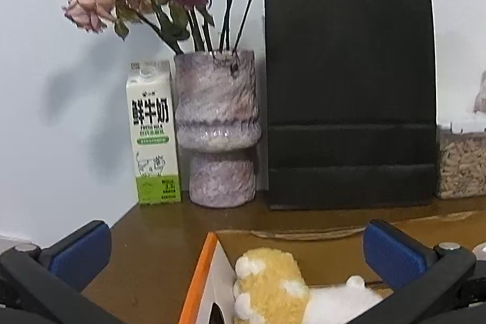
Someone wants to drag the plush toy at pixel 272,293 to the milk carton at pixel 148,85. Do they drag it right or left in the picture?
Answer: left
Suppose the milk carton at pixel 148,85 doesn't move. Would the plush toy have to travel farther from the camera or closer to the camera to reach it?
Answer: farther
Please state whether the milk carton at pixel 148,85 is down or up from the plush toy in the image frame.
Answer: up
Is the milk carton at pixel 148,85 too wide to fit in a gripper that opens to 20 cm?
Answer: no
